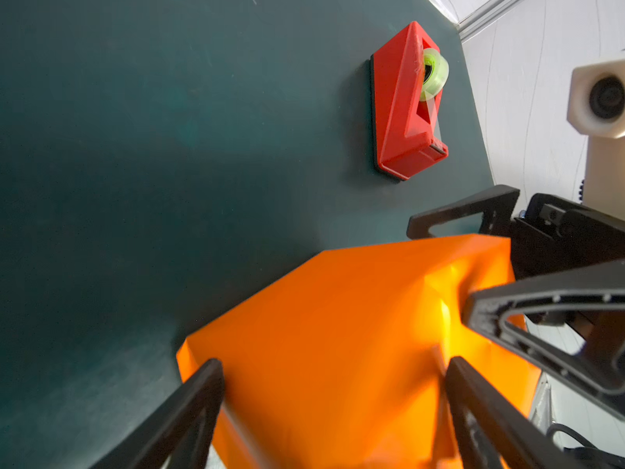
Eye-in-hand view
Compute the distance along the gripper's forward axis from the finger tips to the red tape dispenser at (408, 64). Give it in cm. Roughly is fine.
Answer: 28 cm
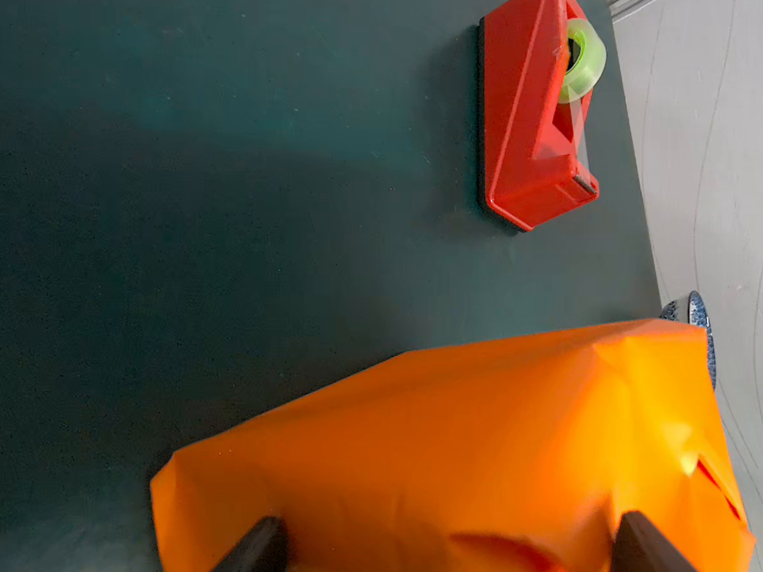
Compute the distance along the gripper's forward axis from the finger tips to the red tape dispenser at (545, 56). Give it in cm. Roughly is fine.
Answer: 27 cm
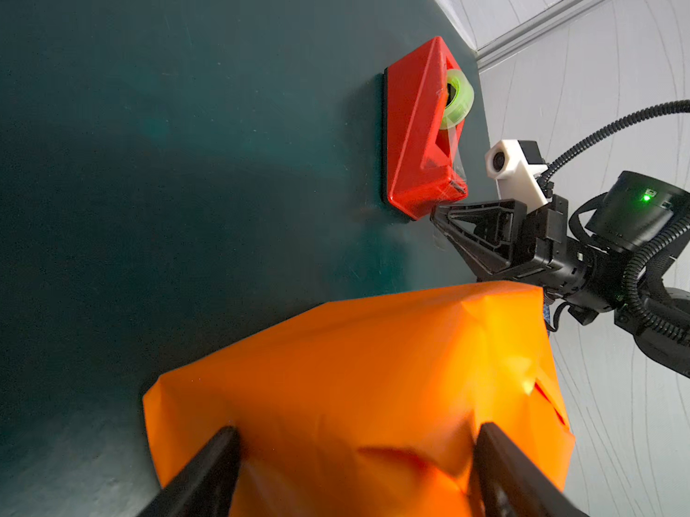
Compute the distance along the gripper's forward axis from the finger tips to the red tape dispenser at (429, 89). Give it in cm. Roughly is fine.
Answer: 27 cm
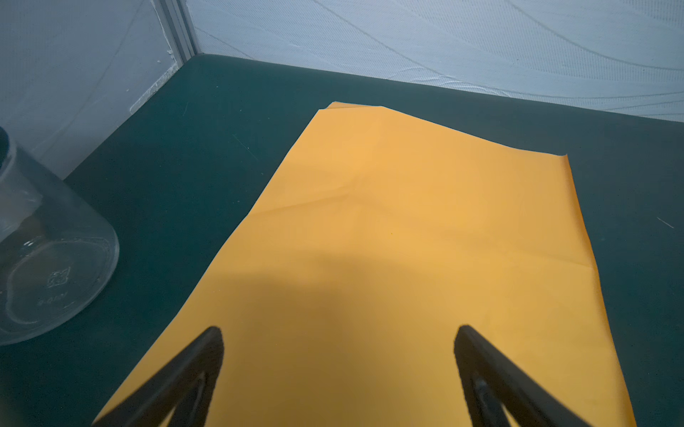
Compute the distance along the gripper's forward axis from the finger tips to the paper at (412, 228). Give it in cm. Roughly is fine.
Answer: 11 cm
